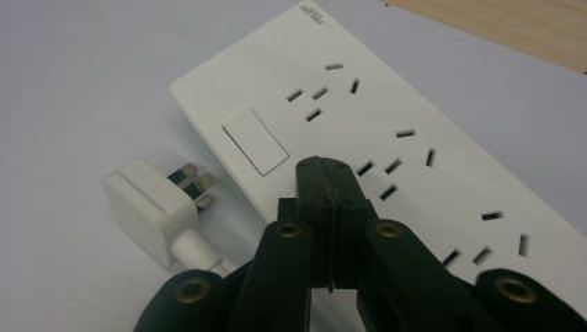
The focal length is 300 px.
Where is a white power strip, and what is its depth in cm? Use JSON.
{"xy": [386, 118], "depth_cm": 12.5}
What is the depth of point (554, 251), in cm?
10.5
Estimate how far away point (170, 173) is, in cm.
14.7
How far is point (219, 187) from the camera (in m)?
0.14
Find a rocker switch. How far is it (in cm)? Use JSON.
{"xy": [255, 141], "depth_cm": 12.4}
